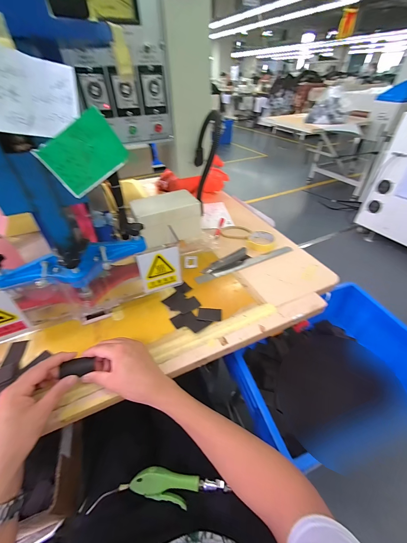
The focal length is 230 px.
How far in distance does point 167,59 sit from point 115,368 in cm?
62.9

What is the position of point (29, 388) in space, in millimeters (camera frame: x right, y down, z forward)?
(-264, 177, 345)

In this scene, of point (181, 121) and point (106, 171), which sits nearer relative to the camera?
point (106, 171)

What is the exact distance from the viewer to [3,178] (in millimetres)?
313

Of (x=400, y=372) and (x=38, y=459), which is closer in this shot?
(x=38, y=459)

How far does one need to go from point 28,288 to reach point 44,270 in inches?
2.46

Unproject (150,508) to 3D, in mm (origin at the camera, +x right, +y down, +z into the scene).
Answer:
(-95, 426, 411)

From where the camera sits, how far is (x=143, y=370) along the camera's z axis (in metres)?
0.367

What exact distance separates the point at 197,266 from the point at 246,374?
30.4cm

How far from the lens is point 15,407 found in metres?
0.319

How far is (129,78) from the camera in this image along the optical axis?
299mm

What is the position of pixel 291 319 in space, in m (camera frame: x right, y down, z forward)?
(0.199, 0.109, 0.516)

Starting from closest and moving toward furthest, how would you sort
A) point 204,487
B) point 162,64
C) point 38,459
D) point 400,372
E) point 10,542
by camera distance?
point 10,542 < point 204,487 < point 162,64 < point 38,459 < point 400,372

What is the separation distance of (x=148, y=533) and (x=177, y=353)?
296 millimetres

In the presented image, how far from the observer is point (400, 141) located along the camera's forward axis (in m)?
1.685

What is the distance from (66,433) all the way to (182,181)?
93.8 cm

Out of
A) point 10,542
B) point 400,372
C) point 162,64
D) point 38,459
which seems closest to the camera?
point 10,542

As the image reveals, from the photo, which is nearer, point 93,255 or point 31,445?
point 31,445

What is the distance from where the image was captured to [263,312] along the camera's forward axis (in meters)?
0.530

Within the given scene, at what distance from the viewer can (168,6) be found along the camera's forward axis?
0.442m

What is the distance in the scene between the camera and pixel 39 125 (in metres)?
0.258

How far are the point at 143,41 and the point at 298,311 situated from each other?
657mm

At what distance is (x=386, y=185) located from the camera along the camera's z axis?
6.056ft
